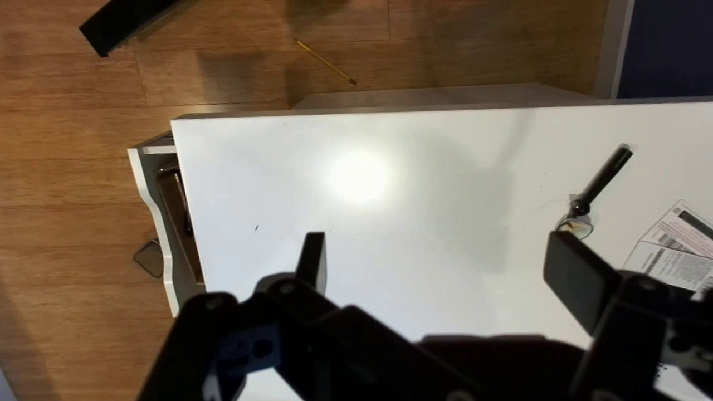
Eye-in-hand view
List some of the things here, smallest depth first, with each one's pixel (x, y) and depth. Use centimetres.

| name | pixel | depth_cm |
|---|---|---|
| black handled utensil | [580, 206] | 37.2 |
| white paper document | [677, 250] | 39.9 |
| open white drawer | [146, 159] | 70.7 |
| brown item in drawer | [169, 181] | 76.3 |
| black rectangular object | [668, 53] | 92.5 |
| black rectangular object | [117, 20] | 95.7 |

